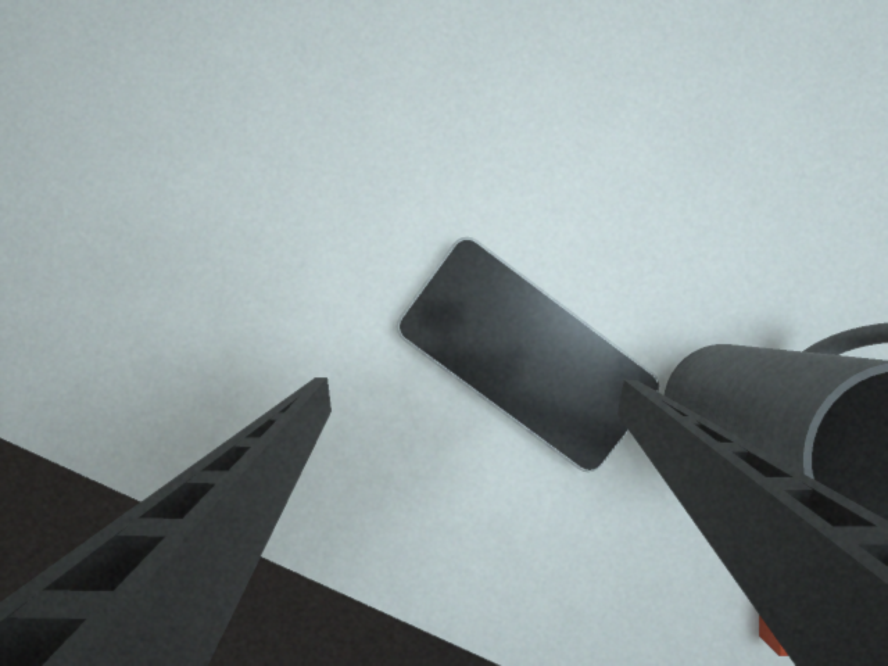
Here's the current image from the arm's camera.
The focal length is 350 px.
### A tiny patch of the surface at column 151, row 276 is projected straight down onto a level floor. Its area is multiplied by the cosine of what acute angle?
Roughly 0°.

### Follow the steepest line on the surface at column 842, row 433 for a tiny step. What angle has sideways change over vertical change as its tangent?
Roughly 0°.

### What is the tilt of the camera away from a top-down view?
Roughly 3°.

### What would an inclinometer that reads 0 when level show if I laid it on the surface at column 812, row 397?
Roughly 90°.

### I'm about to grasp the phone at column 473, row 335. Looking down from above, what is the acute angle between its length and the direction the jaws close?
Roughly 36°.

